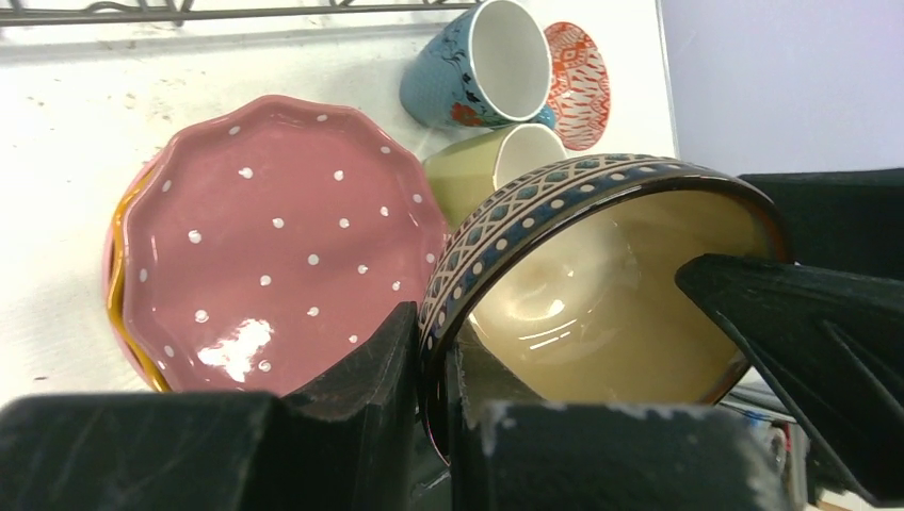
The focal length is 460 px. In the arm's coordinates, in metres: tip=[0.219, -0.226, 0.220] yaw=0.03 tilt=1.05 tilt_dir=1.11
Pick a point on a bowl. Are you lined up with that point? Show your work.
Bowl: pixel (566, 252)
Spot straight below the gripper: (270, 285)
Gap right in the picture ≈ 0.046 m
Gap up in the picture ≈ 0.020 m
Picture right, in the arm's axes = (cos(yaw), sin(yaw)) = (cos(0.03), sin(0.03)) = (1.000, 0.030)
Picture up, in the arm's axes = (-sin(yaw), cos(yaw)) = (-0.030, 1.000)
Move = gap right * picture right + gap up * picture up = 0.046 * (1.000, 0.030) + 0.020 * (-0.030, 1.000) = (0.045, 0.021) m
Goal = tip + move = (0.219, -0.226) + (0.045, 0.021) = (0.264, -0.205) m
Distance to move = sqrt(0.045^2 + 0.021^2) = 0.050 m
Lined up (within 0.02 m)? 0.050 >= 0.02, so no
